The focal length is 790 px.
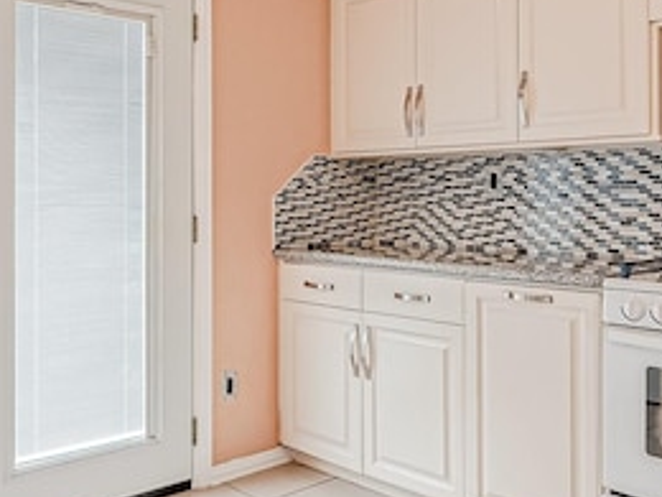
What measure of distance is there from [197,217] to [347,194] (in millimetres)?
862

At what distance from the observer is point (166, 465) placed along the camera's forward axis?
3222 mm

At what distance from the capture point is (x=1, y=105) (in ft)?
8.78

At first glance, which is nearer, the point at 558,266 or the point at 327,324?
the point at 558,266

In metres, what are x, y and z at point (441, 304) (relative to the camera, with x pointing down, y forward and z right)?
(0.19, 2.86, 0.40)

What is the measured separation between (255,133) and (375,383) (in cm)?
118

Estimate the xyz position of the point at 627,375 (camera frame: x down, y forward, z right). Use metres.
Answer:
(0.36, 2.30, 0.86)

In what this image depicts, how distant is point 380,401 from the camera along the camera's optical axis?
3129 mm

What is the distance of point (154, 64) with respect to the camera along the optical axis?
305cm

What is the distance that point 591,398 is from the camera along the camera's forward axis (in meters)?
2.44

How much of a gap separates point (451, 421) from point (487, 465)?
0.19m

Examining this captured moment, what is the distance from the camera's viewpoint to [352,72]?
11.5ft

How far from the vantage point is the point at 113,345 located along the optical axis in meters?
3.04

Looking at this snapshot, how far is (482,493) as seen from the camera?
280cm

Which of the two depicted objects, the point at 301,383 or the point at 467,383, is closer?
the point at 467,383

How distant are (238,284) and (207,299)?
0.18 meters

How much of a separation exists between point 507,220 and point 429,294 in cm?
63

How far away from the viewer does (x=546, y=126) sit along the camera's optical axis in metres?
2.75

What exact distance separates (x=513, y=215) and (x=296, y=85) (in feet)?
3.71

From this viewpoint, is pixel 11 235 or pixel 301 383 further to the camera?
pixel 301 383

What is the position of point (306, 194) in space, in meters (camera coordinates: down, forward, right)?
(-0.26, 3.66, -0.11)
